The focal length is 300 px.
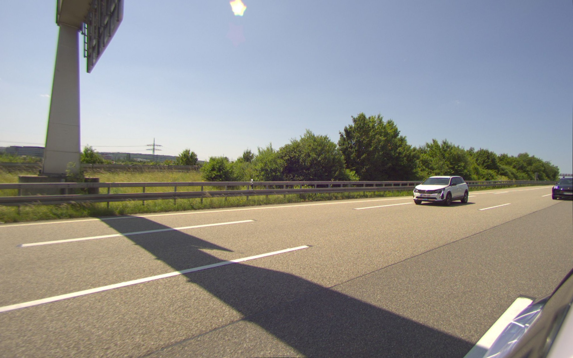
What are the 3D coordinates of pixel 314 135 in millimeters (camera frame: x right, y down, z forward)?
(2563, -3075, 23794)

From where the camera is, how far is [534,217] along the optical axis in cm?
1154

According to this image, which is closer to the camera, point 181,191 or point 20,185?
point 20,185

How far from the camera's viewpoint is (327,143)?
2298 centimetres

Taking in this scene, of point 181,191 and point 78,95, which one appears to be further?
point 181,191

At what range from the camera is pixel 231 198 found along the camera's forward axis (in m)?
16.3

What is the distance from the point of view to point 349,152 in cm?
2790

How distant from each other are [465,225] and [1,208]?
16.0 m

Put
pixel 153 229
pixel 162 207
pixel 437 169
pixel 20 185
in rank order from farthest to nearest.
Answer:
pixel 437 169 > pixel 162 207 > pixel 20 185 > pixel 153 229

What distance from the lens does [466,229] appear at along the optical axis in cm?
863

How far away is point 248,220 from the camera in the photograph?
10.1 meters

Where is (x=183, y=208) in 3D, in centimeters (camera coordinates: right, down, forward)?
(-436, 139, 1304)

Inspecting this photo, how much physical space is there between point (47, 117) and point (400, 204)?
17046 mm

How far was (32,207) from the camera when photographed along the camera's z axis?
33.9 ft

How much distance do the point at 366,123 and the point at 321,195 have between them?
12261 mm

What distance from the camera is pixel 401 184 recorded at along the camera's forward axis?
2620cm

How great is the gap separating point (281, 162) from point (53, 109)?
1298 centimetres

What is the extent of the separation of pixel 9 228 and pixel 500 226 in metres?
14.3

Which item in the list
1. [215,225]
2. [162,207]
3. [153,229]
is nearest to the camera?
[153,229]

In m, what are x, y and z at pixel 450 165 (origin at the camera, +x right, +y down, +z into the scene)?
(24.25, -1.44, 42.77)

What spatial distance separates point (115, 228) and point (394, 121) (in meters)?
32.5

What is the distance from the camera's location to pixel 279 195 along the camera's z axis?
60.7 ft
